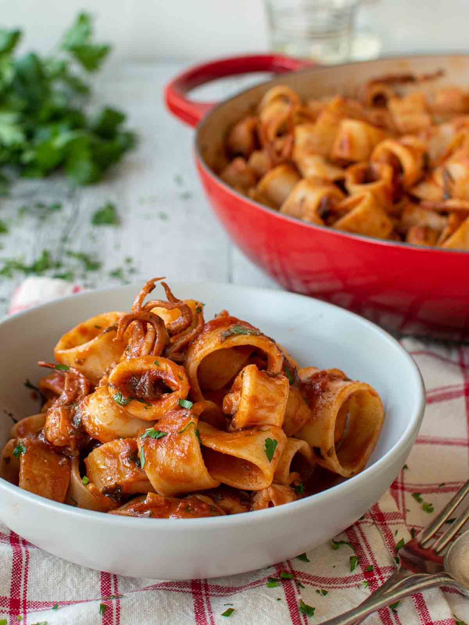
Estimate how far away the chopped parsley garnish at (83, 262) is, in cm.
59.8
